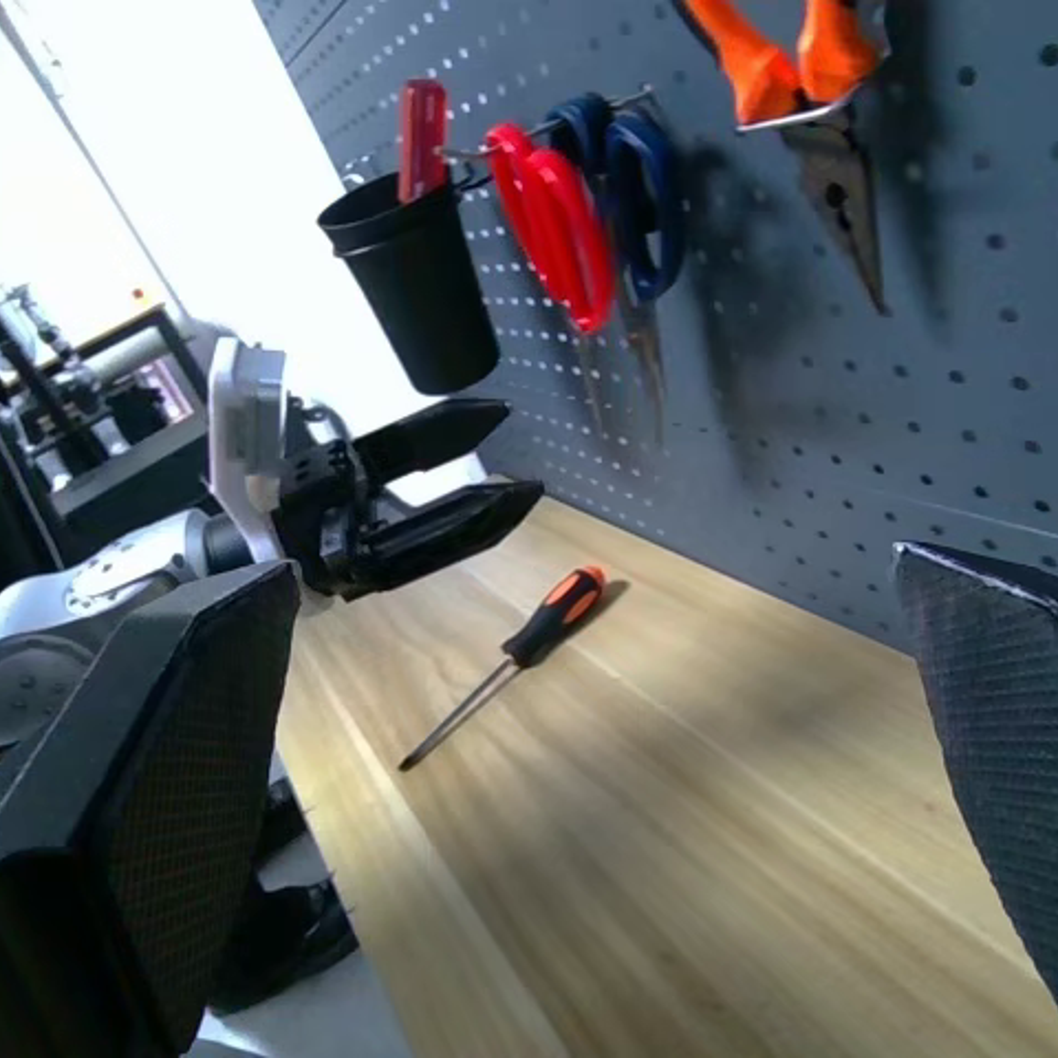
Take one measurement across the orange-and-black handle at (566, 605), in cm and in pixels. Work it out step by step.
Actual size ≈ 8.4 cm
Opposite edges: (513, 660), (601, 571)
Size in pixels = √((601 − 513)² + (660 − 571)²) = 125 px
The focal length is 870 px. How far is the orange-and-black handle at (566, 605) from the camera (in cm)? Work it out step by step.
Distance = focal length × actual size / size in pixels = 870 × 8.4 / 125 = 58.5 cm
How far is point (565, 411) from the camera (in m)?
0.625
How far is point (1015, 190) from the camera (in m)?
0.239
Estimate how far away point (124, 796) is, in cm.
6.1
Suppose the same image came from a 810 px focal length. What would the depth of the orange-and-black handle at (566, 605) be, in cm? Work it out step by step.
Distance = focal length × actual size / size in pixels = 810 × 8.4 / 125 = 54.4 cm
